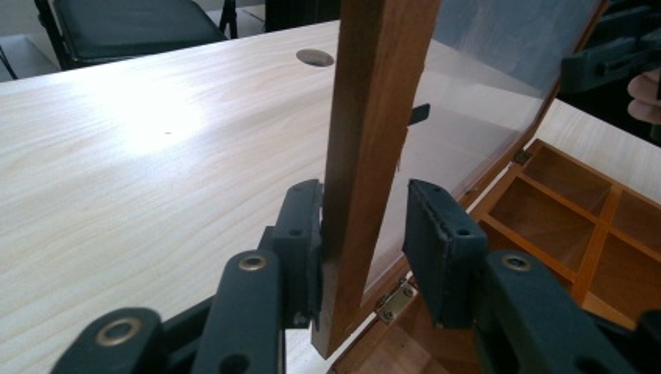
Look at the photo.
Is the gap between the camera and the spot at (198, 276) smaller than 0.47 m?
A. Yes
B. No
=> A
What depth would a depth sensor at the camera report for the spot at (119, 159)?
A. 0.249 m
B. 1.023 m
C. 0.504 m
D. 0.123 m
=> A
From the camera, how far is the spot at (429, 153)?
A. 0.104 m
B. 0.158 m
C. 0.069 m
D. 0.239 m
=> A
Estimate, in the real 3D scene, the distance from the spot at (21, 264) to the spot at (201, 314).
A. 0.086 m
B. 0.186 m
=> B
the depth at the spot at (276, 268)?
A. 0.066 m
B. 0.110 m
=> A
